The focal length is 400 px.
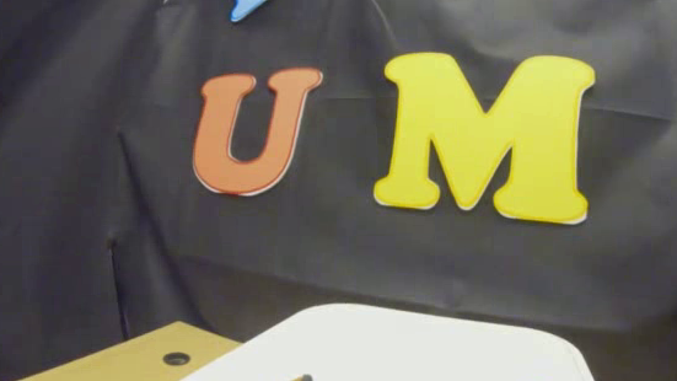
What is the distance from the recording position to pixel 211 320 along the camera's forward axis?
83.5 centimetres

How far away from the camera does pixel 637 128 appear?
461 millimetres

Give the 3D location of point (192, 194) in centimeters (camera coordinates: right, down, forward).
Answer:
(-34.0, 0.2, 85.8)

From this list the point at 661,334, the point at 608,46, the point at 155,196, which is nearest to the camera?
the point at 661,334

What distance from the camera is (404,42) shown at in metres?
0.674

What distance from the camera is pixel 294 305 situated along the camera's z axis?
72.4 centimetres

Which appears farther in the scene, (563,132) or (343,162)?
(343,162)

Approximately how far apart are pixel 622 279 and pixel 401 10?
67.1 centimetres

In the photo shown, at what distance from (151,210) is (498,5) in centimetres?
90.5

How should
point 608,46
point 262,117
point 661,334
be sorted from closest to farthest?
1. point 661,334
2. point 608,46
3. point 262,117

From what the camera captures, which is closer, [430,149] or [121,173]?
[430,149]

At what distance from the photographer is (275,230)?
29.54 inches

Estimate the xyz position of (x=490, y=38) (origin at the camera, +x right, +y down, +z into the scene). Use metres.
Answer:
(0.245, -0.308, 0.593)

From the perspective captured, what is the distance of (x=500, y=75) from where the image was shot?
1.907 ft

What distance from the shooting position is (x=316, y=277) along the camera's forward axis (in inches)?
27.79

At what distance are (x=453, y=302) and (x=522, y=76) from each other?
44.1 centimetres

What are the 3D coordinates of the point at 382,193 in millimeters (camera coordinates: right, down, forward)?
(76, 6, 667)

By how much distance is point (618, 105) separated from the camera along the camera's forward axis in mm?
479

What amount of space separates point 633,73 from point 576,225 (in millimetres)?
308

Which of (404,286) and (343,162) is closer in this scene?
(404,286)

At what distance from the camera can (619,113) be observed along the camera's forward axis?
0.477 m

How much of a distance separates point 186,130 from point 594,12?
0.899m

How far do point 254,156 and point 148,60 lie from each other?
55.3 centimetres
